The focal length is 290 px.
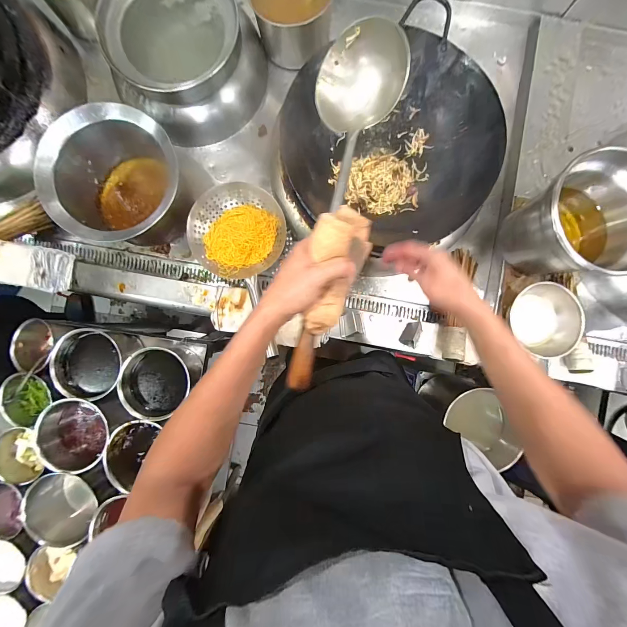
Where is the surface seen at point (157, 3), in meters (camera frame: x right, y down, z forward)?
(-0.354, -0.701, 0.654)

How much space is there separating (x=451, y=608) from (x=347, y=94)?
1.854ft

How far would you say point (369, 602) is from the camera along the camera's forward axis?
0.529 ft

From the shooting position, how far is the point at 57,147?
0.607 meters

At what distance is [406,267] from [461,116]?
1.397ft

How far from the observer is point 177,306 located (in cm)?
73.7

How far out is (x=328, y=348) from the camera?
5.143 ft

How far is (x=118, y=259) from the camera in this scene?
0.777m

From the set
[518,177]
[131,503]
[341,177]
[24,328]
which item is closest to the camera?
[131,503]

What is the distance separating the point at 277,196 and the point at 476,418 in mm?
922

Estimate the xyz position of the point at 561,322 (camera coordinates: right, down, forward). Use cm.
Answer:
(56.7, 2.0, 66.1)

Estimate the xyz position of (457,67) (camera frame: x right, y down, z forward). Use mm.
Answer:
(299, -510, 599)

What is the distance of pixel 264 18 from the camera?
699 mm

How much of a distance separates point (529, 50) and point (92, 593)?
4.290ft

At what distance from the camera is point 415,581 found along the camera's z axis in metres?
0.170

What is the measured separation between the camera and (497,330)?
1.229ft

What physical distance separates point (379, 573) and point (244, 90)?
1015 millimetres

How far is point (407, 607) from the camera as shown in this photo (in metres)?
0.156

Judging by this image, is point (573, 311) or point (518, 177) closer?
point (573, 311)

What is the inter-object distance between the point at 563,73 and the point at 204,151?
95.8 cm

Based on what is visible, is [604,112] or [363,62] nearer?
[363,62]

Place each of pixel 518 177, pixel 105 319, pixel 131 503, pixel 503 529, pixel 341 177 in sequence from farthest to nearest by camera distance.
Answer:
pixel 105 319 → pixel 518 177 → pixel 341 177 → pixel 131 503 → pixel 503 529

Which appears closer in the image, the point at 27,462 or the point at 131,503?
the point at 131,503
